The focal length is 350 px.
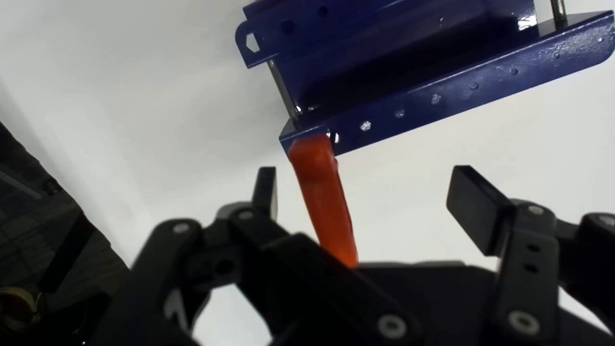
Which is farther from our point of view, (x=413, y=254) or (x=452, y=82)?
(x=413, y=254)

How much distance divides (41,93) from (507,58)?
15.60 inches

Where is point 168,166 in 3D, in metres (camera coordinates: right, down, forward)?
(-0.137, -0.008, 0.344)

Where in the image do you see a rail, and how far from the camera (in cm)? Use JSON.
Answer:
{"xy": [418, 108], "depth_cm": 23.7}

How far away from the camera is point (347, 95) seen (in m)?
0.283

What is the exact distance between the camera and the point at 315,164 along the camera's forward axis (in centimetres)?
16.4

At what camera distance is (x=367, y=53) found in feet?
0.922

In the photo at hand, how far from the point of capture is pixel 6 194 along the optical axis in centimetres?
139.5

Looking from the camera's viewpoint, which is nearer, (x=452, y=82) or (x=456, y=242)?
(x=452, y=82)

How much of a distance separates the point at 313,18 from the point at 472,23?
0.428 feet

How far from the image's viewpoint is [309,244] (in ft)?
0.301

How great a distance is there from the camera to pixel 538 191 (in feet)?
1.001

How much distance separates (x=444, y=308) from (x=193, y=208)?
313 mm

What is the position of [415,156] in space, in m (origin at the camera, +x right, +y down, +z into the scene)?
(0.094, -0.016, 0.310)

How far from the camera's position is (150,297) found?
0.263 feet

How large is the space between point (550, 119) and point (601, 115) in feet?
0.120

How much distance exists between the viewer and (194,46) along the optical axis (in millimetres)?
305

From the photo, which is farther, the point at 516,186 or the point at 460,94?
the point at 516,186
